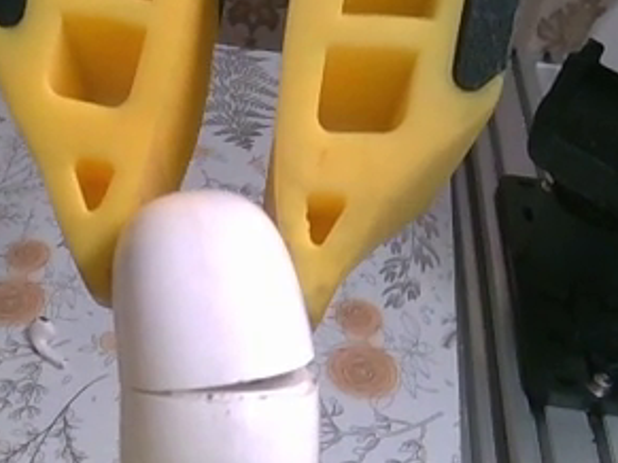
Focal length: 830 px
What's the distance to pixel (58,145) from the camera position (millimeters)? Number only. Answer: 97
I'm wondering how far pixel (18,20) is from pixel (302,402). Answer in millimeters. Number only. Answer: 56
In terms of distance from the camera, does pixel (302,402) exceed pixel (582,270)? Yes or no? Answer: no
